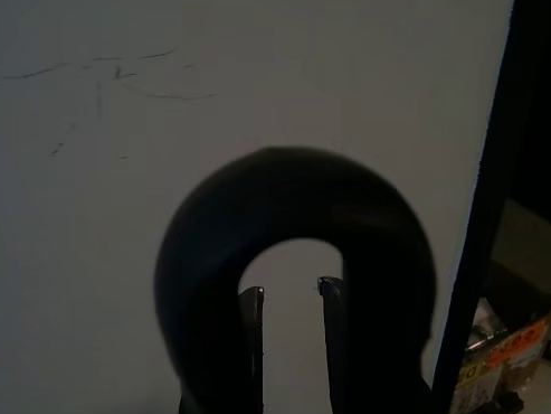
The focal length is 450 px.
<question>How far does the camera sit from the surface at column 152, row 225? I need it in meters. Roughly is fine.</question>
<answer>0.30m</answer>
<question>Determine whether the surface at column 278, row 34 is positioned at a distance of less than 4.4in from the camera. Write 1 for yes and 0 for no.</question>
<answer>0</answer>
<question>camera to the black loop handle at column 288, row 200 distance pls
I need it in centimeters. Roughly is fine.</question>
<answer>5cm</answer>
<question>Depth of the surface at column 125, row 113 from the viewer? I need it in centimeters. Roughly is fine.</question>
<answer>27cm</answer>
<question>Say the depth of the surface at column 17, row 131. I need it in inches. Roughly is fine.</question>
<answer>10in</answer>
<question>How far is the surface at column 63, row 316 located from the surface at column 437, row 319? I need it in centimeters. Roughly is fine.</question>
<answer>36cm</answer>
